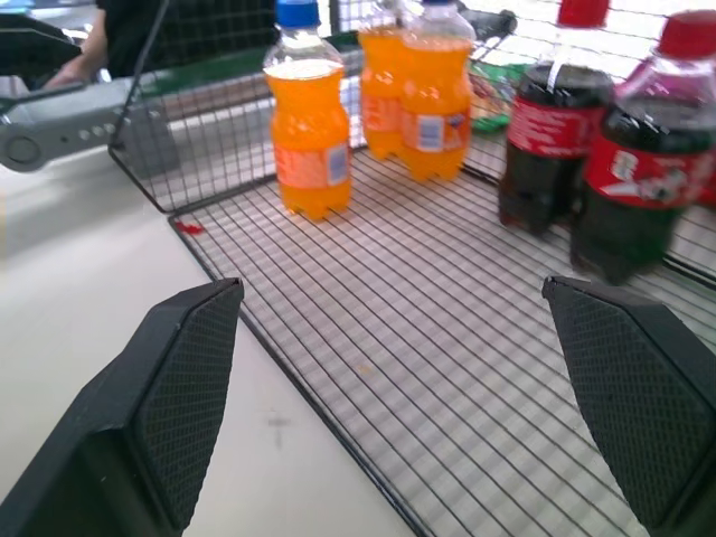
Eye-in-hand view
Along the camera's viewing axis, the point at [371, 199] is 39.6 centimeters out.
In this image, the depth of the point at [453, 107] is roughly 36.4 centimeters.
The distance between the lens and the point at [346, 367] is 25.4 centimeters.
